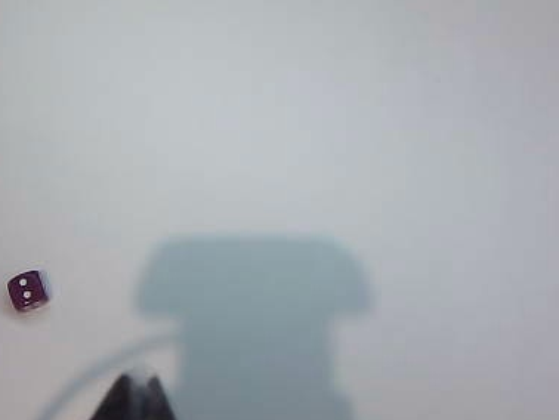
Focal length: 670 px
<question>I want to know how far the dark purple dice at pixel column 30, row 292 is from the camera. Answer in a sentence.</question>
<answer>The dark purple dice at pixel column 30, row 292 lies at roughly 10.0 in from the camera.</answer>
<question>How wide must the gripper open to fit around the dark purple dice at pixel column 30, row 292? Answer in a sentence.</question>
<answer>The real width of the dark purple dice at pixel column 30, row 292 is roughly 0.6 in.</answer>
